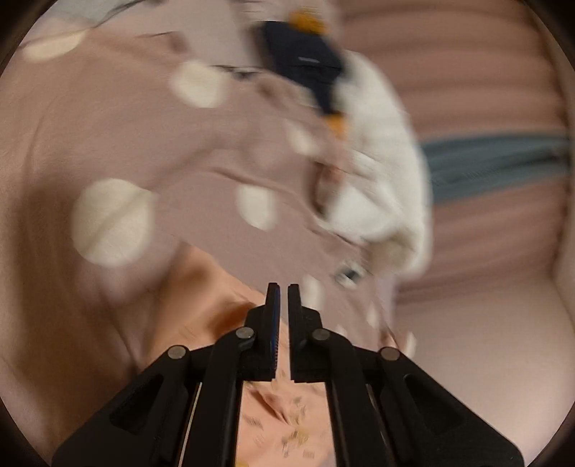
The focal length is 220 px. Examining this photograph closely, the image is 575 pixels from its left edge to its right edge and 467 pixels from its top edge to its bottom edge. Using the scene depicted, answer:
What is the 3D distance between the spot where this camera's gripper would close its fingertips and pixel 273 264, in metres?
0.171

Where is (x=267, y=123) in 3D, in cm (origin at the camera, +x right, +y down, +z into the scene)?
(-2.8, -14.9, 26.8)

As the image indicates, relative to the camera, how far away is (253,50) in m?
0.312

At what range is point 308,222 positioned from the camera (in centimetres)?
39.4

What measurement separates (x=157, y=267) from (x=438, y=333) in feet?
5.836

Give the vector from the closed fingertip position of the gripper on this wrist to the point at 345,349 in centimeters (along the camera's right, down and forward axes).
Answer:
(2.1, 0.7, -6.0)

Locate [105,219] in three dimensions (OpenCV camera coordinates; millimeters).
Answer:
(-125, -10, 112)

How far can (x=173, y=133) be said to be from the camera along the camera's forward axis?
172 millimetres

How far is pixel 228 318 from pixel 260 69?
1.290 feet

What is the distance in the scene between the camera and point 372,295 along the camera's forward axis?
1.979 feet

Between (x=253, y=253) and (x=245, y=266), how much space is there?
0.025 m

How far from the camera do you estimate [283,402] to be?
0.771ft

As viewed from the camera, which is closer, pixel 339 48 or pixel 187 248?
pixel 187 248

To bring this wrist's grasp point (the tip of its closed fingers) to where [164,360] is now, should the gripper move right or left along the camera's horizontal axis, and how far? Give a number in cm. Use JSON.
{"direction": "left", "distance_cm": 4.3}

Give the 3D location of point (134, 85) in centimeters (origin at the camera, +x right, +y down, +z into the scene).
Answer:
(-13.9, -13.5, 12.8)

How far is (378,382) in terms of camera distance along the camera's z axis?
0.200ft

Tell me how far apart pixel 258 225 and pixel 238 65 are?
11.20 inches

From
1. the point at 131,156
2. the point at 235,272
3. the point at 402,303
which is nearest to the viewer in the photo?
the point at 131,156

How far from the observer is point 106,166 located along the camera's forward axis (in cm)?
11.3

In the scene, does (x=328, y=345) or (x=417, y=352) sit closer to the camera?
(x=328, y=345)

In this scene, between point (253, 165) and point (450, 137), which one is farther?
point (450, 137)

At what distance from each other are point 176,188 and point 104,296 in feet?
0.360

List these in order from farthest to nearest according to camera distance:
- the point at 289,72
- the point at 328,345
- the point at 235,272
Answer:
the point at 289,72, the point at 235,272, the point at 328,345

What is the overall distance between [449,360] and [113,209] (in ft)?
5.714

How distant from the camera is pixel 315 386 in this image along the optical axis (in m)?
0.300

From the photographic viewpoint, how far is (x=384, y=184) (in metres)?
0.411

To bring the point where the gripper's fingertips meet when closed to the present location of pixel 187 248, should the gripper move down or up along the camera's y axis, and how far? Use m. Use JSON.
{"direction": "up", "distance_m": 0.022}
